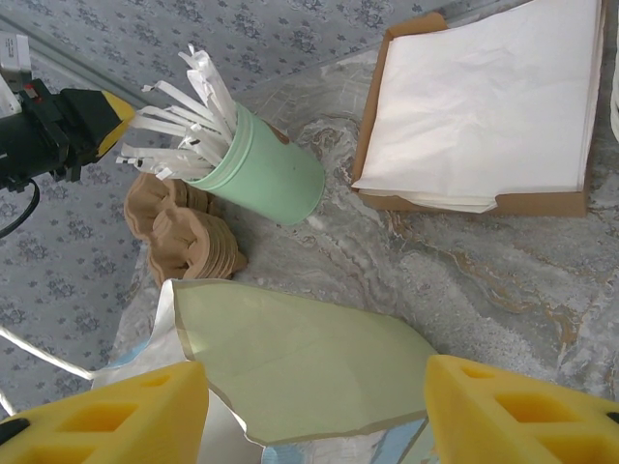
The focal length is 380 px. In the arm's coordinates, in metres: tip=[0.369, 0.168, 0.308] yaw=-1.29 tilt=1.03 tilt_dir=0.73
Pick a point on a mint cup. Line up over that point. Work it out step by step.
Mint cup: pixel (272, 178)
Spot straight below the gripper: (528, 393)
Offset right in the image ~ -0.196 m
Offset up in the image ~ 0.237 m
Image right, in the arm's axes = (cos(yaw), sin(yaw)) = (cos(-1.29), sin(-1.29)) = (0.277, -0.961)
Image up, in the arm's axes = (-sin(yaw), cos(yaw)) = (0.961, 0.277)
Move = offset right * image right + offset up * image up = -0.196 * (0.277, -0.961) + 0.237 * (0.961, 0.277) = (0.173, 0.254) m
New position = tip + move = (0.369, 0.168) + (0.173, 0.254) = (0.542, 0.422) m
Length of the move = sqrt(0.173**2 + 0.254**2) = 0.307 m
Lined up already (within 0.02 m)? 0.307 >= 0.02, so no
